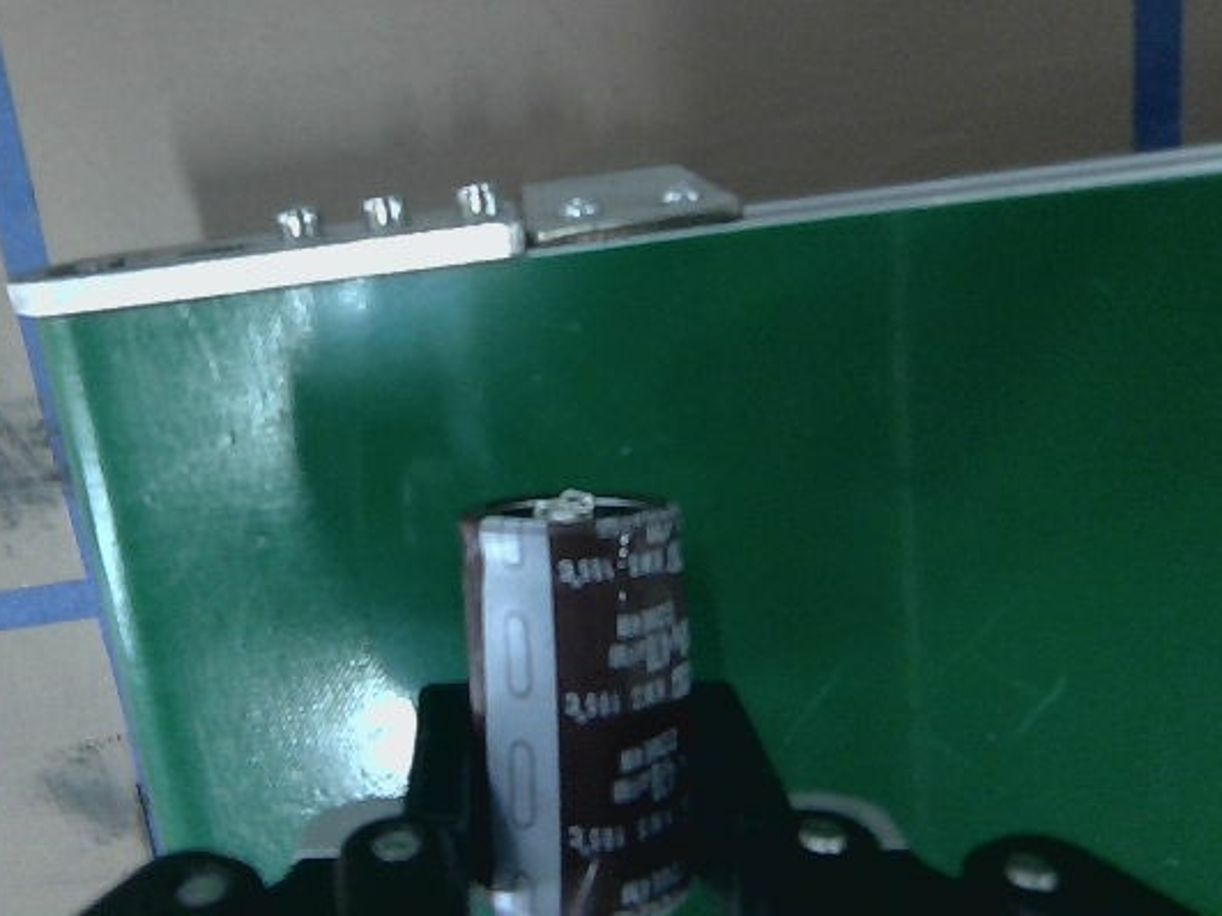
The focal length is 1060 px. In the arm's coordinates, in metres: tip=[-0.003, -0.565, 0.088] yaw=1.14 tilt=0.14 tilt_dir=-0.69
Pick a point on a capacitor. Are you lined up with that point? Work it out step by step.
Capacitor: pixel (574, 576)
Going straight down, the gripper lands at: (574, 749)
Error right in the picture: about -0.001 m
Error up in the picture: about 0.038 m
Picture right, in the arm's axes = (cos(yaw), sin(yaw)) = (cos(1.14), sin(1.14)) = (0.418, 0.909)
Picture up, in the arm's axes = (-sin(yaw), cos(yaw)) = (-0.909, 0.418)
Move = error right * picture right + error up * picture up = -0.001 * (0.418, 0.909) + 0.038 * (-0.909, 0.418) = (-0.035, 0.015) m
Goal = tip + move = (-0.003, -0.565) + (-0.035, 0.015) = (-0.038, -0.550) m
Distance to move = sqrt((-0.035)^2 + 0.015^2) = 0.038 m
Lined up (within 0.02 m)? 0.038 >= 0.02, so no
